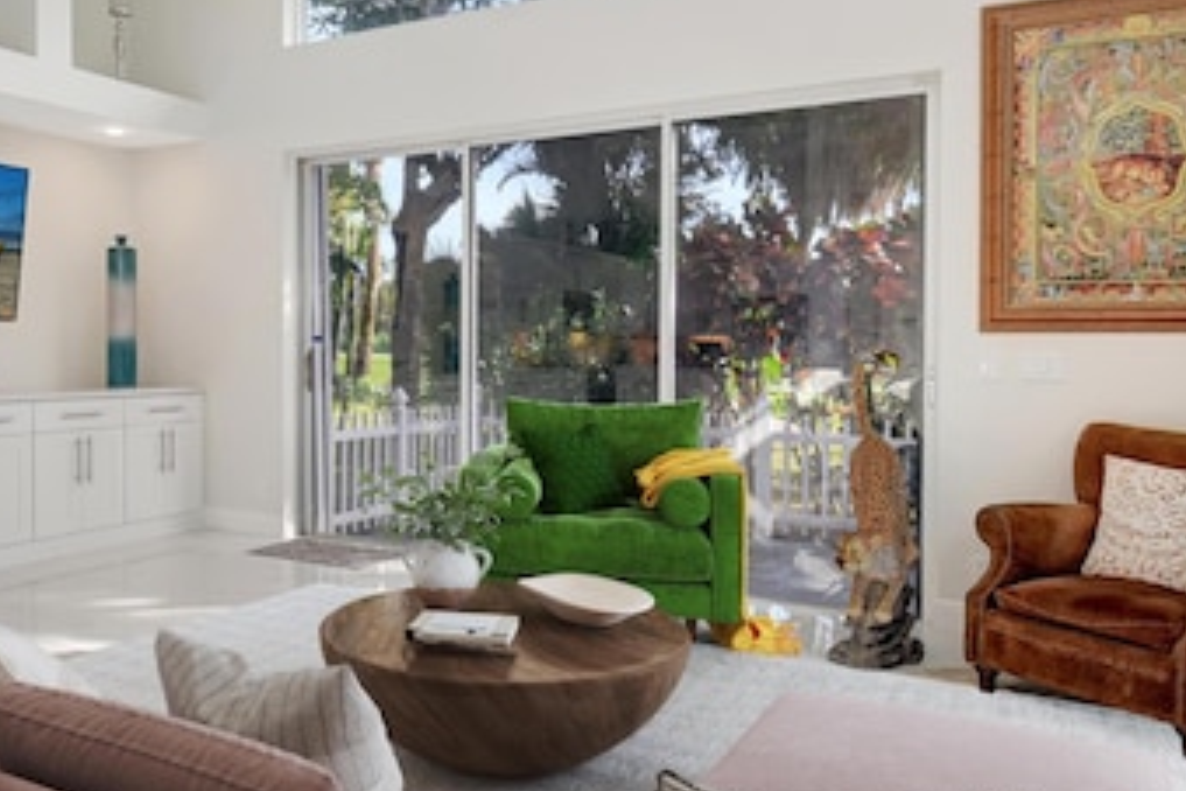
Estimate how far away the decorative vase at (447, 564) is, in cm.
336.9
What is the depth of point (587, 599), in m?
3.111
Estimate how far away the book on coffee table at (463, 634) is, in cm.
285.4
